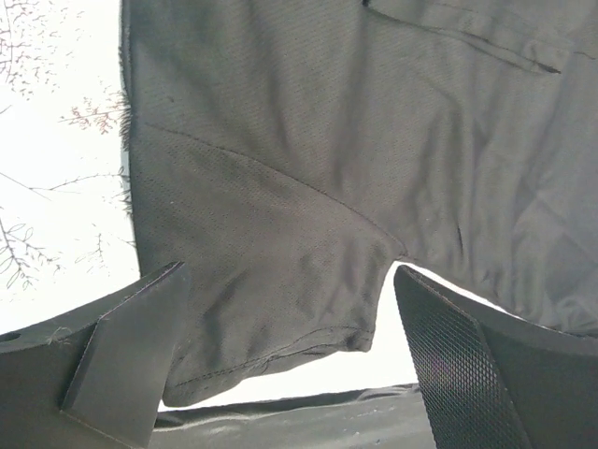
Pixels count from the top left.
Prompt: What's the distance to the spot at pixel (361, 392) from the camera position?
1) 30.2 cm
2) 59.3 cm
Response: 1)

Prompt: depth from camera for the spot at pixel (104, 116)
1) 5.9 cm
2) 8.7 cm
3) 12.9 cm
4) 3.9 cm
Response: 3)

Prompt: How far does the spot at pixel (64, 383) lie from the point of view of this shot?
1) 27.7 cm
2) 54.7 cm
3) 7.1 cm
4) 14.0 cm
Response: 3)

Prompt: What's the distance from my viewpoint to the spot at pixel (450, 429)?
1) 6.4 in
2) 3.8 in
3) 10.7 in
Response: 2)

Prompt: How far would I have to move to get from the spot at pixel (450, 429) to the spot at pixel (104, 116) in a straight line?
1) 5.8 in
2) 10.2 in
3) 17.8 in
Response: 1)

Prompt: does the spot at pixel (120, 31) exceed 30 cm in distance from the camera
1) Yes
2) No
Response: 2)

